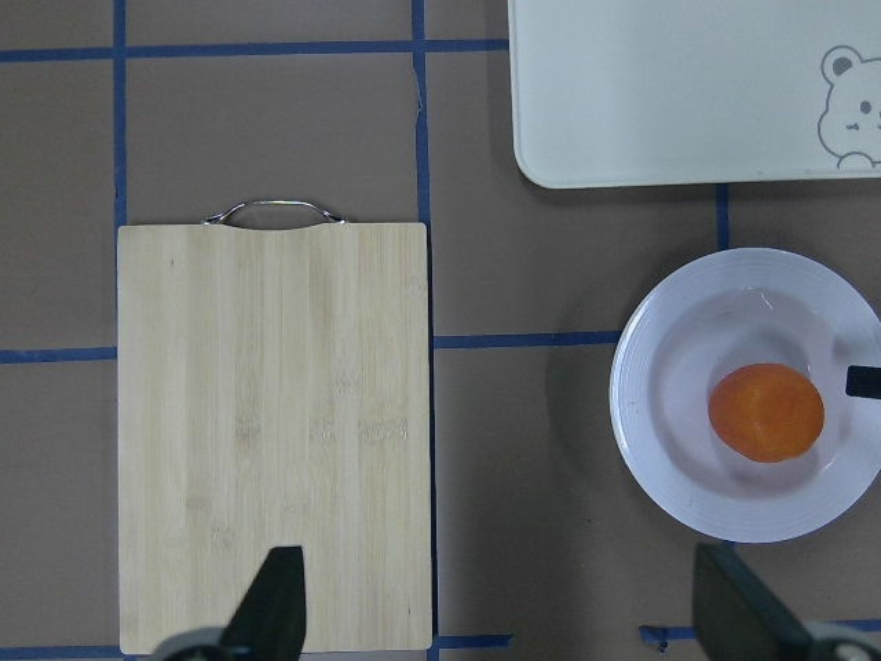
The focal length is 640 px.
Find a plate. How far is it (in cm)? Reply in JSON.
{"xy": [745, 306], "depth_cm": 50.1}
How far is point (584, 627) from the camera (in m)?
0.513
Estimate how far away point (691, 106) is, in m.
0.516
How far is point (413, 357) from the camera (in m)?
0.506
